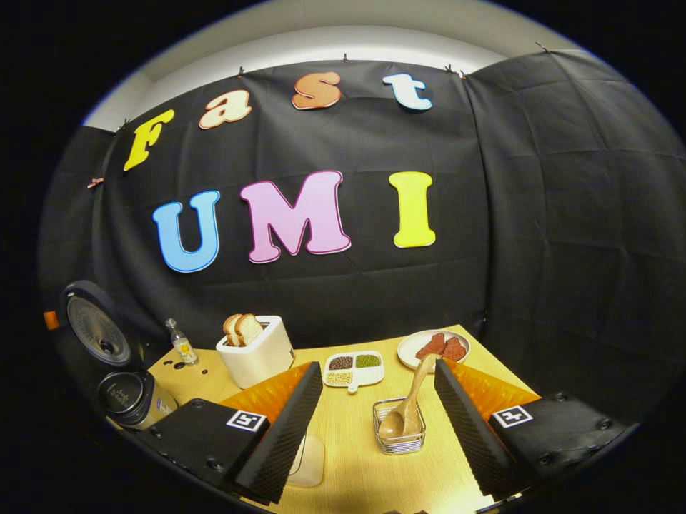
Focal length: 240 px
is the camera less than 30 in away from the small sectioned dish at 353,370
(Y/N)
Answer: Y.
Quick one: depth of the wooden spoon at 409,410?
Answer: 10.3 in.
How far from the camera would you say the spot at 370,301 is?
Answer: 31.6 in.
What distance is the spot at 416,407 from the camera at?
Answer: 10.3 in.
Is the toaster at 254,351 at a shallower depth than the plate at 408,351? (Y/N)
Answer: Y.
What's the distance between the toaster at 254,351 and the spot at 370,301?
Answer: 18.5 in.
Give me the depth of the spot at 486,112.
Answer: 28.9 in.
